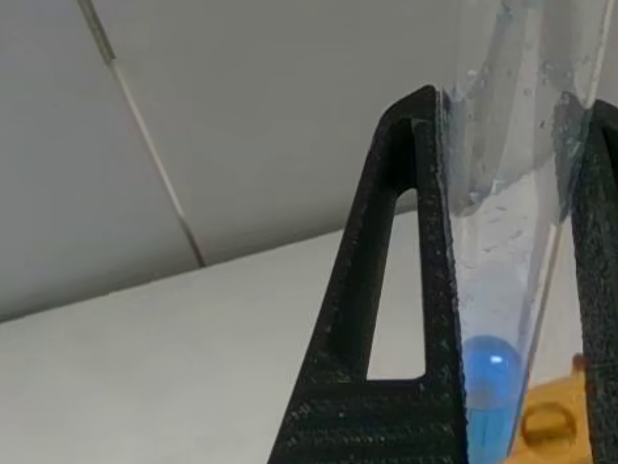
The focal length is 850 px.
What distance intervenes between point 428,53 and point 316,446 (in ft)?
1.319

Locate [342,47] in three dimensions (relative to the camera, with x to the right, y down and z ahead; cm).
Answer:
(1.9, -9.9, 44.8)

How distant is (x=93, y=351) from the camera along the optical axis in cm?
52.5

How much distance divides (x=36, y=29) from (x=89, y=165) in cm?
9.2

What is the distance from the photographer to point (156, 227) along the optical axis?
20.85 inches

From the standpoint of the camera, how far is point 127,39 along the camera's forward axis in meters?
0.425

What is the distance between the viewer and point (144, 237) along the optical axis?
0.534m

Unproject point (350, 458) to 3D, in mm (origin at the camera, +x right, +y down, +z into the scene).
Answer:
(4, 20, 78)

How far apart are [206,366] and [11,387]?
0.371 ft

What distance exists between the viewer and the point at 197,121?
472mm

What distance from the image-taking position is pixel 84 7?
1.337 ft

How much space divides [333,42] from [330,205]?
0.125 m

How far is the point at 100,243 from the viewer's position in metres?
0.530

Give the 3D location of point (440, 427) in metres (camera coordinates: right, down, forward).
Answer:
(0.012, 0.018, 0.079)

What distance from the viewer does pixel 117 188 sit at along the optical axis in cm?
50.0

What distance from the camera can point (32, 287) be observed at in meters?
0.547
